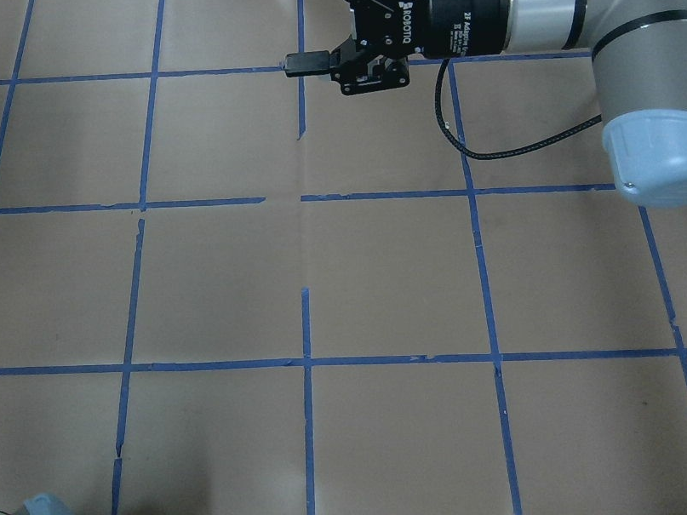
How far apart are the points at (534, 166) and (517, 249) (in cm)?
13.8
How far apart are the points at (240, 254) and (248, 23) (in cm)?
42.5
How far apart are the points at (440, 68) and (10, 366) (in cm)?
78.1
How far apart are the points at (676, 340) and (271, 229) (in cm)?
55.5
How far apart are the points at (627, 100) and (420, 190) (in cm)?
49.4
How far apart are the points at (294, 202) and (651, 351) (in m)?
0.514
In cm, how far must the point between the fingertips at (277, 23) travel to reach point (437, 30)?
12.7
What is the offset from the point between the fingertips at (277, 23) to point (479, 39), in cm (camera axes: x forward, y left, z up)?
-4.5, -14.7, -2.6
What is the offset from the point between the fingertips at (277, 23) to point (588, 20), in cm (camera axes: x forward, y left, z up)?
-6.3, -21.6, -1.8
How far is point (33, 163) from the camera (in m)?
0.936
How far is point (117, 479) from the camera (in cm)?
73.8
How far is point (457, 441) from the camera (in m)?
0.739
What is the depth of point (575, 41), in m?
0.426
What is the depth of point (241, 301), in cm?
82.7
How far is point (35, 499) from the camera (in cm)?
53.5
